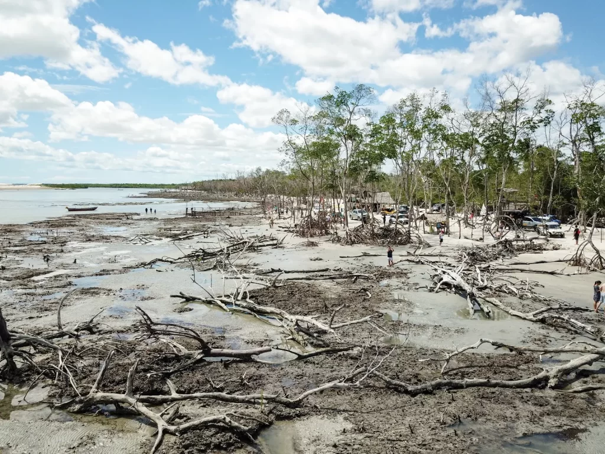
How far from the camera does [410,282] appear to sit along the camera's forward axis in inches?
673

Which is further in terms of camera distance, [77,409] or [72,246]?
[72,246]

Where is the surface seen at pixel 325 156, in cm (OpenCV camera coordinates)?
(208, -624, 3472)

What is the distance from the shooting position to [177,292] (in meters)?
16.0

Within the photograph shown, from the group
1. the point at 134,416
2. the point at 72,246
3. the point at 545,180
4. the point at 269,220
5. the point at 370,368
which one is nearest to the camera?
the point at 134,416

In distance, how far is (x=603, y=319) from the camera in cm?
1193

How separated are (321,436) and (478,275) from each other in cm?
1096

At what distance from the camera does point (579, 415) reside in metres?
6.71

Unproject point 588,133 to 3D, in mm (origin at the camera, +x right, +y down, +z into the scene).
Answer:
(21665, -7088, 29500)

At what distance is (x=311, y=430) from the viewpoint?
21.0ft

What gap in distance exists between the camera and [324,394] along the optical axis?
24.6 ft

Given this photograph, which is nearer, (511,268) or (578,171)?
(511,268)

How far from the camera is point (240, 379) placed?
8.00 metres

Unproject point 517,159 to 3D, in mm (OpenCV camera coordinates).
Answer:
(17822, -5614, 32344)

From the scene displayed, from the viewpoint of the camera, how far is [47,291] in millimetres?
16156

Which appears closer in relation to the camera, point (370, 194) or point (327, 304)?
point (327, 304)

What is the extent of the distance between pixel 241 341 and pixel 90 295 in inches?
321

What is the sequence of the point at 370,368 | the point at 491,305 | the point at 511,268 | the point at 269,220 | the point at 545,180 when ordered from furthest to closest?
1. the point at 269,220
2. the point at 545,180
3. the point at 511,268
4. the point at 491,305
5. the point at 370,368

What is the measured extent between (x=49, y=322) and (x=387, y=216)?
40.3 m

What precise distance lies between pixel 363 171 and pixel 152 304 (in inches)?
1086

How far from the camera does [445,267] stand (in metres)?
17.6

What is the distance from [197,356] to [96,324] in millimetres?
4519

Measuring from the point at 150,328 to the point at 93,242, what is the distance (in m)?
26.1
